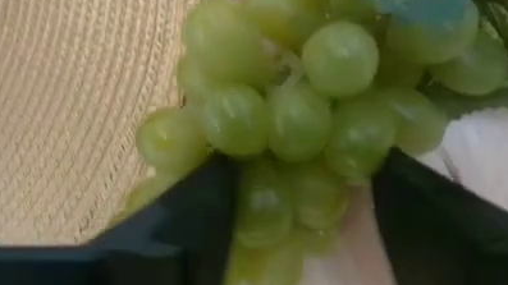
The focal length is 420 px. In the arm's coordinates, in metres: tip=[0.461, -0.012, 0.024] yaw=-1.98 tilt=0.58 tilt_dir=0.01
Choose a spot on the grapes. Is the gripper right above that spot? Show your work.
Grapes: at (323, 104)
Going straight down, the gripper lands at: (303, 164)
Error right in the image ≈ 0.007 m
Error up in the image ≈ 0.014 m
Image right, in the arm's axes = (cos(yaw), sin(yaw)) = (cos(-1.98), sin(-1.98)) = (-0.398, -0.917)
Image up, in the arm's axes = (-sin(yaw), cos(yaw)) = (0.917, -0.398)
Move = error right · image right + error up · image up = 0.007 · (-0.398, -0.917) + 0.014 · (0.917, -0.398) = (0.010, -0.012) m
Target = tip + move = (0.461, -0.012) + (0.010, -0.012) = (0.471, -0.024) m
Length of the move = √(0.010² + (-0.012)²) = 0.016 m
Lined up (within 0.02 m)? 0.016 < 0.02, so yes
